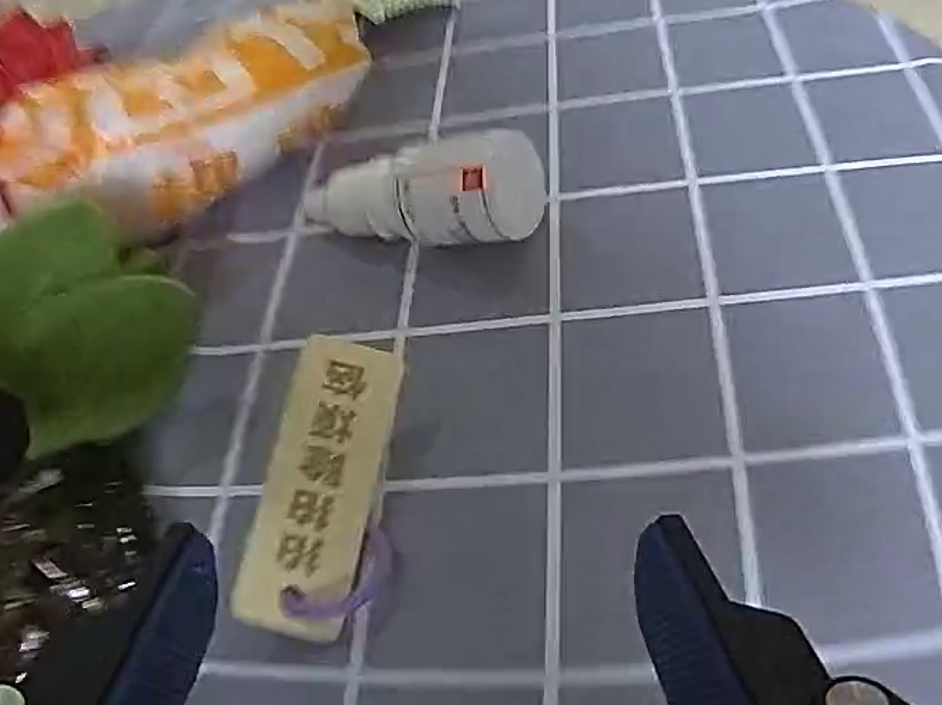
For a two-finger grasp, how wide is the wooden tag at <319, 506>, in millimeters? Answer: I'd put it at 22 millimeters.
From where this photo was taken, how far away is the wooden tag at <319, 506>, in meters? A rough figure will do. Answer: 0.15 meters or so.
